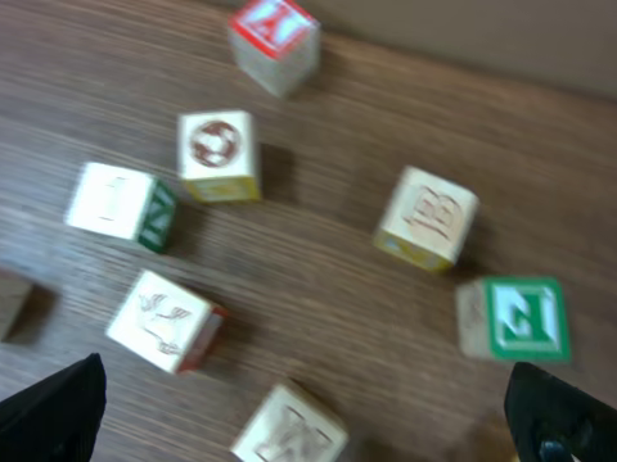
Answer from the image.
Depth comparison between the surface at (x=201, y=173) and the surface at (x=564, y=435): which is farther?
the surface at (x=201, y=173)
distance from camera to the surface at (x=188, y=371)? Measure in centimetres.
18.2cm
Checking: how far is the surface at (x=584, y=81) from my camera right now? Measure in centimetres.
21.4cm
